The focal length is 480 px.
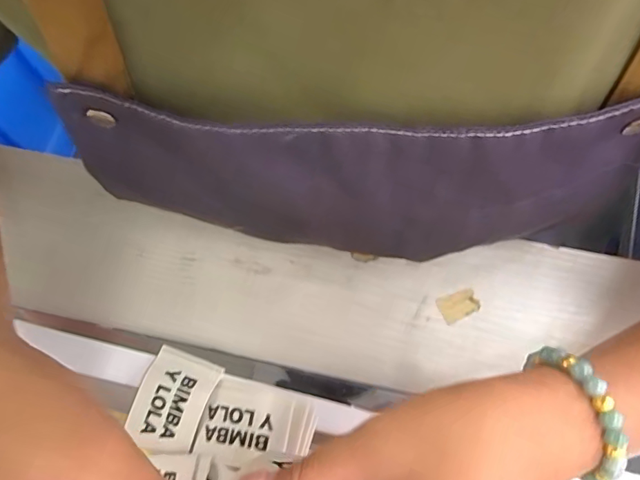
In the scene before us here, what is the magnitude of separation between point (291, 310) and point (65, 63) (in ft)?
0.594

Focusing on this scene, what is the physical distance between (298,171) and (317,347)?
14.0 cm

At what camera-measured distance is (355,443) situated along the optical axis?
17.5 centimetres

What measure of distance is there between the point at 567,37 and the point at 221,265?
22.7 cm

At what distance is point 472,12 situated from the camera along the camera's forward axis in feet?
0.576

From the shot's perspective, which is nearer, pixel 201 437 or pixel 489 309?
pixel 201 437

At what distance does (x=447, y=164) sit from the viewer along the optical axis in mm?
194

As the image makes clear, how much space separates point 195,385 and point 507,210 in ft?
0.615

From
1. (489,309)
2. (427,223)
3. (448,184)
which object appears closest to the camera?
(448,184)

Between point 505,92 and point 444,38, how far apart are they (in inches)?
1.14

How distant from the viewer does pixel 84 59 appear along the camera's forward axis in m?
0.199

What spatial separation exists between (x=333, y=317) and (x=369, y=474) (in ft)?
0.483

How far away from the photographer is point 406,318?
308 mm

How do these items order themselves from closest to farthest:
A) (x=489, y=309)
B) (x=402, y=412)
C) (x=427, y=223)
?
1. (x=402, y=412)
2. (x=427, y=223)
3. (x=489, y=309)

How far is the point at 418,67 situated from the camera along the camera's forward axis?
7.31 inches

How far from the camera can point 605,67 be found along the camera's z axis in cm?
18.5

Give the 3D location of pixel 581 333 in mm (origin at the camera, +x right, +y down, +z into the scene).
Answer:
(162, 60, 300)

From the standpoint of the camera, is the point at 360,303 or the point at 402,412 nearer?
the point at 402,412

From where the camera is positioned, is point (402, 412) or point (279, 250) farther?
point (279, 250)

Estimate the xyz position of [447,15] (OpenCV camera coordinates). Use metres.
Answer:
(0.043, -0.075, 0.178)

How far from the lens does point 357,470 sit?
168mm

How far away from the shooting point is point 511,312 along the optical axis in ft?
1.007

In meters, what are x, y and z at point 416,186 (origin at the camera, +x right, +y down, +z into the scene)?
(0.040, -0.021, 0.205)
